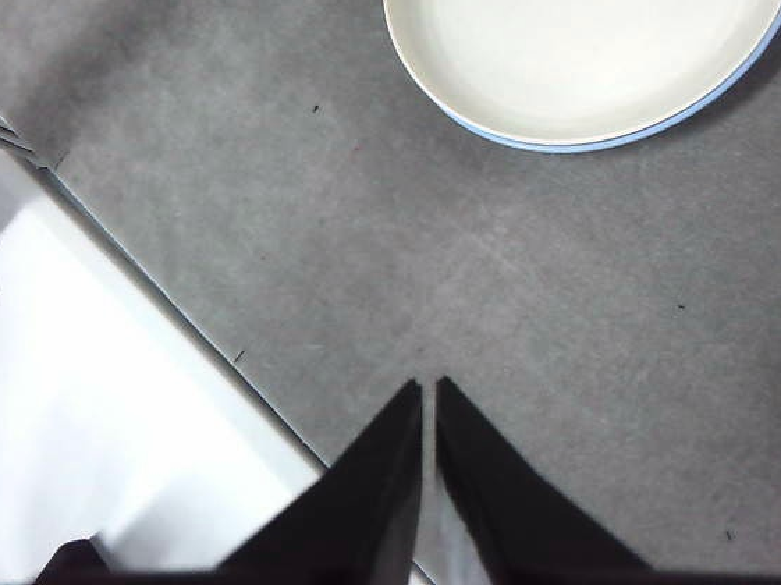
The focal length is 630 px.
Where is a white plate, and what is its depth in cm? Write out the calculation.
Position in the image: (558, 34)
Edge pixels: (391, 34), (773, 34)
Apparent size = 773 - 391 = 382 px
Real size ≈ 18.7 cm
Depth = focal length × real size / apparent size = 630 × 18.7 / 382 = 30.8 cm
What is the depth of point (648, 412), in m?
0.287
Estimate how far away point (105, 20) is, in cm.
47.9
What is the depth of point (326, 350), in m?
0.352
